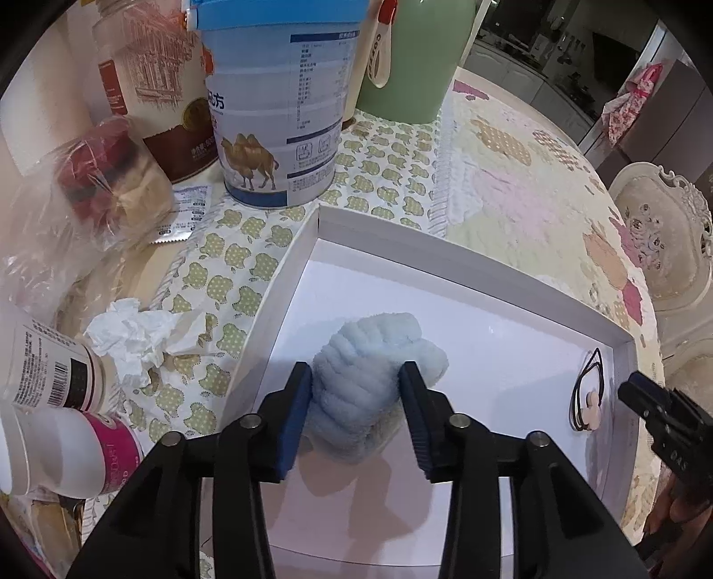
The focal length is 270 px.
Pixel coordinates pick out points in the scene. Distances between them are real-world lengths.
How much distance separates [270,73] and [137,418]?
0.691 feet

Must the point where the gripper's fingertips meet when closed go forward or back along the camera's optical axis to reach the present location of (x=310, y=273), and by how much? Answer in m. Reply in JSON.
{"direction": "forward", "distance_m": 0.046}

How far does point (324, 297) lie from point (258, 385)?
0.067m

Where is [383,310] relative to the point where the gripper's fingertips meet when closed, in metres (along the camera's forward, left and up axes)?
(0.043, -0.017, 0.027)

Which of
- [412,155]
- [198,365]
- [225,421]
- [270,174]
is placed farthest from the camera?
[412,155]

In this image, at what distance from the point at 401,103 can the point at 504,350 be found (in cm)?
28.5

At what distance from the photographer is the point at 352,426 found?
10.6 centimetres

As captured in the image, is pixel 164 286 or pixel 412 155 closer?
pixel 164 286

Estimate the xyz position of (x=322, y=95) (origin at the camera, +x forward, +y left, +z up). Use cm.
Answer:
(12.6, 2.0, 11.9)

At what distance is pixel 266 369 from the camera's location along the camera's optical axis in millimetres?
147

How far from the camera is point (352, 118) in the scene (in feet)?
0.858

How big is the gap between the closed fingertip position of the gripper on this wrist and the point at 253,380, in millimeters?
55

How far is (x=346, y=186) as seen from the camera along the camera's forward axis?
21.6 centimetres

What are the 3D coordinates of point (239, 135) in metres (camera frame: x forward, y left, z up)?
(0.136, 0.072, 0.101)

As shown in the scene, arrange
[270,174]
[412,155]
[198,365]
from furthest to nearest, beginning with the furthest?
[412,155] → [270,174] → [198,365]

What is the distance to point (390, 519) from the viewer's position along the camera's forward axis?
0.393ft

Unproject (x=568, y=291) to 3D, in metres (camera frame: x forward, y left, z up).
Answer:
(0.218, -0.215, 0.008)

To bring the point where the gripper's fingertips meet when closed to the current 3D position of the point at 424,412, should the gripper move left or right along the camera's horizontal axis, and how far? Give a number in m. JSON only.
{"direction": "right", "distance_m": 0.022}

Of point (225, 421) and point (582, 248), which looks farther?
point (582, 248)

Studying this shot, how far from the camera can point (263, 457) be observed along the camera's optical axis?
0.063m

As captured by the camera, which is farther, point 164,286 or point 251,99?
point 164,286

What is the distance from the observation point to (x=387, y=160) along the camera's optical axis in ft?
0.787

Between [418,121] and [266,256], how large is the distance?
0.260 m

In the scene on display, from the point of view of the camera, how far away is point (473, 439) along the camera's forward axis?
0.065 m

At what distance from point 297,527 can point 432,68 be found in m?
0.418

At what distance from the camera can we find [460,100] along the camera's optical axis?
0.364 m

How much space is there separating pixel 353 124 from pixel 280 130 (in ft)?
0.530
